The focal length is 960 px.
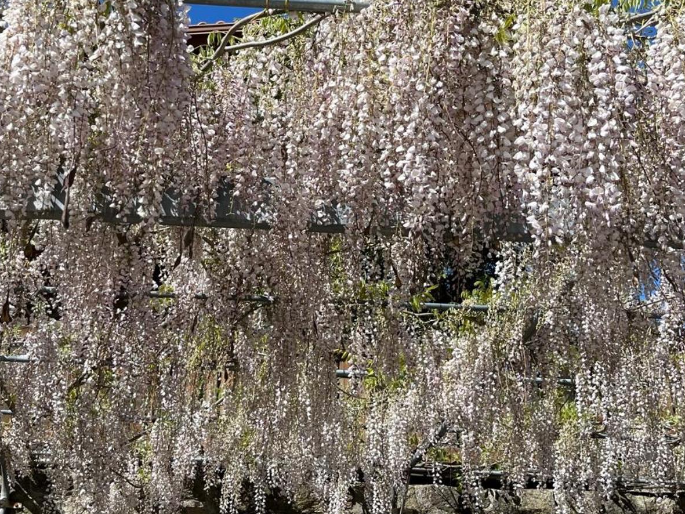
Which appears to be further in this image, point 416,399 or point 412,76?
point 416,399

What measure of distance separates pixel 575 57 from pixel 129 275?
2248mm

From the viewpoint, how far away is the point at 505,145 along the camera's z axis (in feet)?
9.84

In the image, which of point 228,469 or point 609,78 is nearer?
point 609,78

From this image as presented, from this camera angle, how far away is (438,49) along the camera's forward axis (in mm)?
2894

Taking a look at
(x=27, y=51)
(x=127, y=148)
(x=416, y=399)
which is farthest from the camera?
(x=416, y=399)

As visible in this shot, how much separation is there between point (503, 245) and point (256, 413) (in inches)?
88.9

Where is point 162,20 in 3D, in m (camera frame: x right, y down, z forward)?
(-0.52, -0.68, 2.71)

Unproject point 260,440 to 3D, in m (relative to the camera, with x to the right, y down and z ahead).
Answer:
(-0.58, 1.29, 6.86)

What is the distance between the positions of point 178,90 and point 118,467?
4325 millimetres

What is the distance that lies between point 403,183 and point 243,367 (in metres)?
2.73

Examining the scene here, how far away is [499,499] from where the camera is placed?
8118 mm

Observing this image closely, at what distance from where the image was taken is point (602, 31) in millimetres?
2771

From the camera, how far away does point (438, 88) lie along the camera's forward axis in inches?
115

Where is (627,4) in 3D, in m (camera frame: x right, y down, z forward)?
(0.85, -0.76, 2.93)

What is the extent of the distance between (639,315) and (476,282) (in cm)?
95

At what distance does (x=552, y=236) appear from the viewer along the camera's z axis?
291cm

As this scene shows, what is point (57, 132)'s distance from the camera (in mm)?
2780

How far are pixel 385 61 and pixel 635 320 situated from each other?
3.29m

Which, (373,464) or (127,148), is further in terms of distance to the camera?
(373,464)

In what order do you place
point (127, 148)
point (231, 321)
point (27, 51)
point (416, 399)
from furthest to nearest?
point (416, 399) → point (231, 321) → point (127, 148) → point (27, 51)

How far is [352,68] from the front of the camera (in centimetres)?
305

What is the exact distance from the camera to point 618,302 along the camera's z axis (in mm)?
4302
